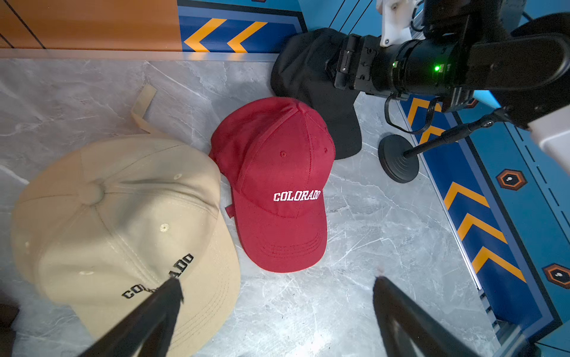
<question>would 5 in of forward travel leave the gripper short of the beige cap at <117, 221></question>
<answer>no</answer>
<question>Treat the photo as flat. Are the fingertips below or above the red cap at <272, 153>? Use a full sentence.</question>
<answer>In the photo, the fingertips are below the red cap at <272, 153>.</answer>
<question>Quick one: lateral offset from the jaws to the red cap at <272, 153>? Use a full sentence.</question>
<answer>The horizontal offset in the image from the tool tip to the red cap at <272, 153> is 0.4 in left.</answer>
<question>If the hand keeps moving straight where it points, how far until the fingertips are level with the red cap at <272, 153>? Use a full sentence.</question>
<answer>In the gripper's forward direction, the gap from the tips to the red cap at <272, 153> measures 7.2 in.</answer>
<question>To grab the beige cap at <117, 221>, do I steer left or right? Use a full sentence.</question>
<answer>Aligning the TCP with the beige cap at <117, 221> requires a shift to the left.</answer>
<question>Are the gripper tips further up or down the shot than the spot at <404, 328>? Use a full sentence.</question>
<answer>In the shot, the gripper tips appear further up.</answer>
